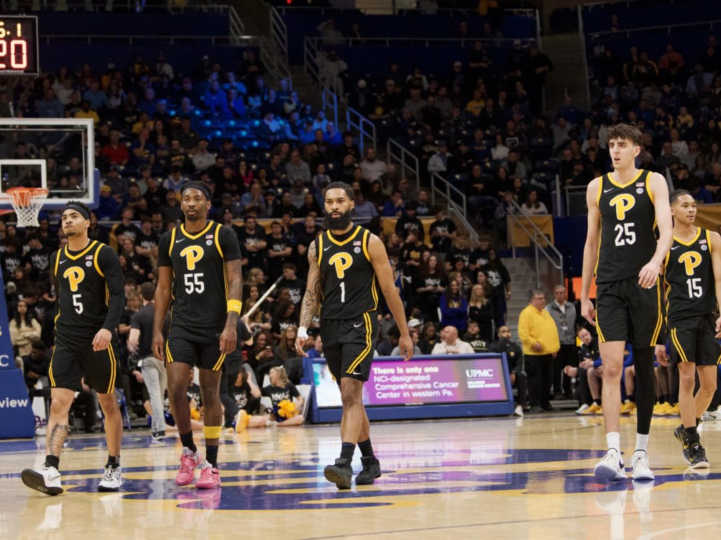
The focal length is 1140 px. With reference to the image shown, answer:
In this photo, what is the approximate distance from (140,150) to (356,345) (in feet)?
51.4

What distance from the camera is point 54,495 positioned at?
27.4 ft

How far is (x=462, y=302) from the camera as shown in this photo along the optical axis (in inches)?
798

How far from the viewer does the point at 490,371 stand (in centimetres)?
1892

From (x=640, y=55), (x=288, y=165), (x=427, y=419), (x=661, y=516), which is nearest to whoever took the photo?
(x=661, y=516)

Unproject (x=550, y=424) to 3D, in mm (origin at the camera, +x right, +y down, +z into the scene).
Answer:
(2619, 2130, 15810)

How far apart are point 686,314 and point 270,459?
412 cm

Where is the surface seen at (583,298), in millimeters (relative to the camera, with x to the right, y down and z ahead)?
(1645, 212, 8460)

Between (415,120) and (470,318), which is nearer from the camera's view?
(470,318)

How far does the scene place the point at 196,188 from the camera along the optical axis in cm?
877

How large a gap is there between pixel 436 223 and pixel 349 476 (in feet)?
48.2

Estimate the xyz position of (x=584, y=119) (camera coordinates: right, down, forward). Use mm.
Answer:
(5653, -3818, 28984)

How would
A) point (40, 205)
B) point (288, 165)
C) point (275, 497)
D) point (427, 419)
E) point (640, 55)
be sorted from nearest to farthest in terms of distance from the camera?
point (275, 497) < point (40, 205) < point (427, 419) < point (288, 165) < point (640, 55)

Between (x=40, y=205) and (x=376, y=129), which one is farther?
(x=376, y=129)

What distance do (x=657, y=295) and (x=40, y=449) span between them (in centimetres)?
818

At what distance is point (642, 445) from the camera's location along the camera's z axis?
820 cm

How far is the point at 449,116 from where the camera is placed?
28.3 m

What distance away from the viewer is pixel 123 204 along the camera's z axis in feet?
72.2

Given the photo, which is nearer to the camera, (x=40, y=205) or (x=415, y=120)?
(x=40, y=205)

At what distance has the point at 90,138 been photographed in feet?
51.8

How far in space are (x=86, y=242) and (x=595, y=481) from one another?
171 inches

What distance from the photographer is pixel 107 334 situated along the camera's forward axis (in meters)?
8.62

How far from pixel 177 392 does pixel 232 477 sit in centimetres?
114
